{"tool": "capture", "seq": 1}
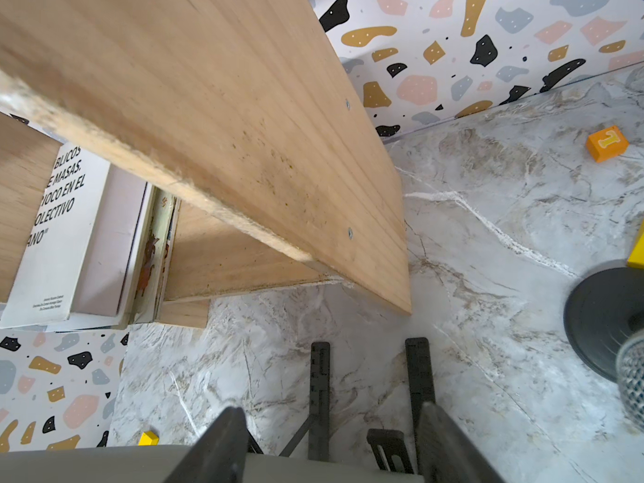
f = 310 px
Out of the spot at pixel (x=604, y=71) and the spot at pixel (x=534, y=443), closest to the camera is the spot at pixel (x=534, y=443).
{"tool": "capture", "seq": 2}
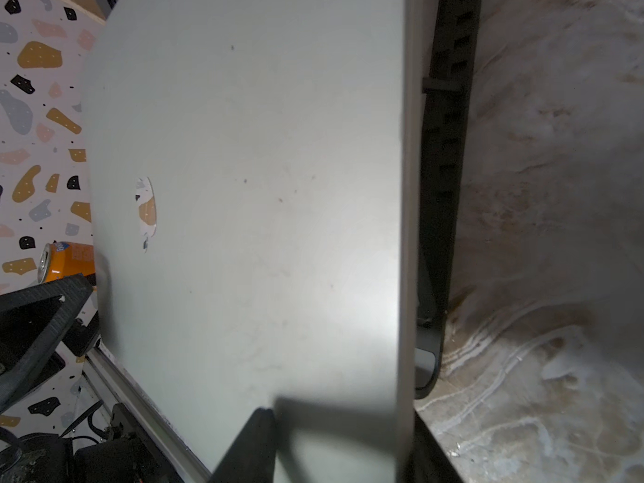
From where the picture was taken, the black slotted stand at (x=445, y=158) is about 8.0 in away.
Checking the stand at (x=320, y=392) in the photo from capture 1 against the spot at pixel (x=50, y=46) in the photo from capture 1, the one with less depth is the spot at pixel (x=50, y=46) in the photo from capture 1.
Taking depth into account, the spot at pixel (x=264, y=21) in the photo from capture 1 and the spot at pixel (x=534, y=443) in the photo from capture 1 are 17.0 in apart.
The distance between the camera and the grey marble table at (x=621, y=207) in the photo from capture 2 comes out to 5.9 in.
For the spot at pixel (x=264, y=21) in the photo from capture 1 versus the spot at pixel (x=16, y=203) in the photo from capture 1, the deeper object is the spot at pixel (x=16, y=203) in the photo from capture 1.
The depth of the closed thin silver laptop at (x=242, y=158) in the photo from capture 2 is 3.9 in.
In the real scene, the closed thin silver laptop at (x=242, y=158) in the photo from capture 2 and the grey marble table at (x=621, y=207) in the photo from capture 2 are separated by 7.1 in, point to point.
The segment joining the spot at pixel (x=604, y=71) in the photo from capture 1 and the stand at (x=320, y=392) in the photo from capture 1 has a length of 22.2 in.
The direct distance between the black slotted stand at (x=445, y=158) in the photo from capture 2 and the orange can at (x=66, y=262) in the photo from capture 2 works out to 20.2 in.
